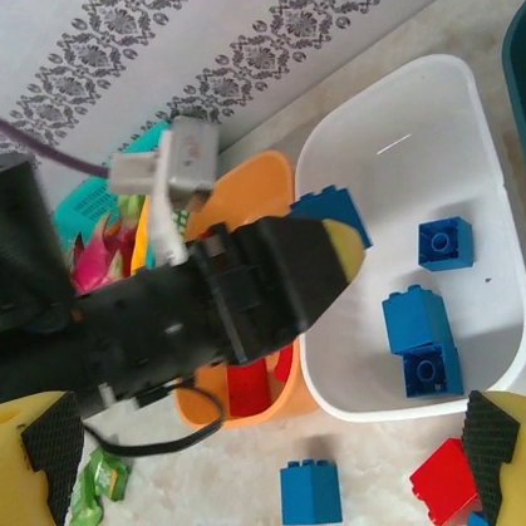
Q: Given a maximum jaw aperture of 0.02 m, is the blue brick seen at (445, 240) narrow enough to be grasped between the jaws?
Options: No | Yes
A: No
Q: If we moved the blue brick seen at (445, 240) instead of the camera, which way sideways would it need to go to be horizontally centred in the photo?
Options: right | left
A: left
